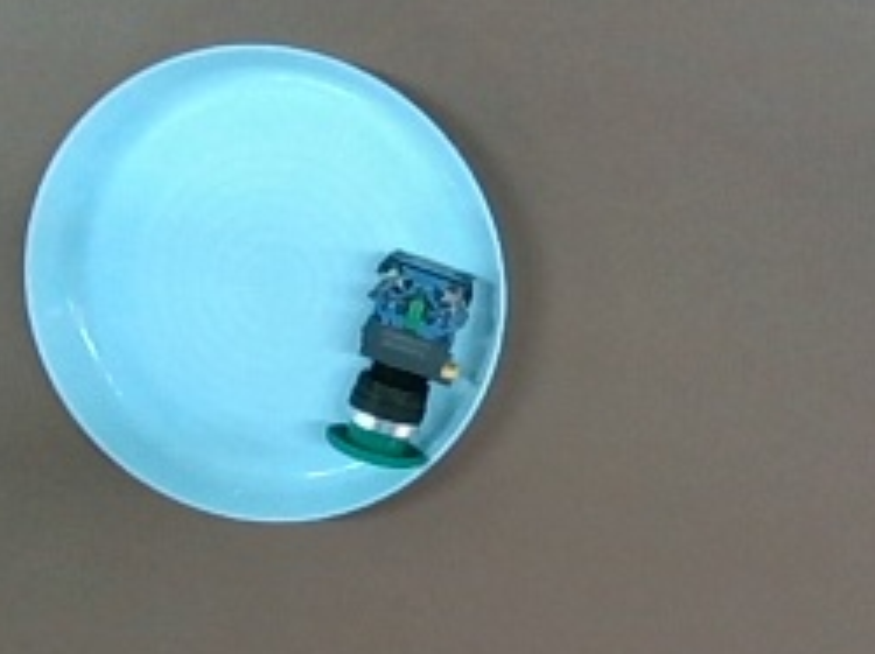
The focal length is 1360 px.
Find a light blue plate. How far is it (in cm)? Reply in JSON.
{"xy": [222, 211], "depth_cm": 52.0}
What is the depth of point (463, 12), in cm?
50.5
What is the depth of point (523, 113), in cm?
51.3
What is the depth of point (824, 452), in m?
0.54
